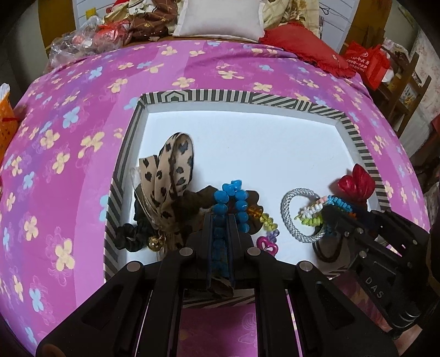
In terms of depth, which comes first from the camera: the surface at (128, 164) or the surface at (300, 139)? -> It looks like the surface at (128, 164) is nearer.
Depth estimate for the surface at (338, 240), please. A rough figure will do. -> Looks like 15 cm.
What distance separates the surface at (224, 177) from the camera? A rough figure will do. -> Close to 18 cm.
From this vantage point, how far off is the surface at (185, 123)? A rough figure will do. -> Roughly 21 cm.
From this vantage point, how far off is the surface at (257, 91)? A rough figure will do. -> 27 cm.
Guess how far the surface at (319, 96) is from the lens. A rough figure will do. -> The camera is 31 cm from the surface at (319, 96).
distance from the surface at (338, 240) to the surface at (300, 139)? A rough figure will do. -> About 15 cm, straight-line.
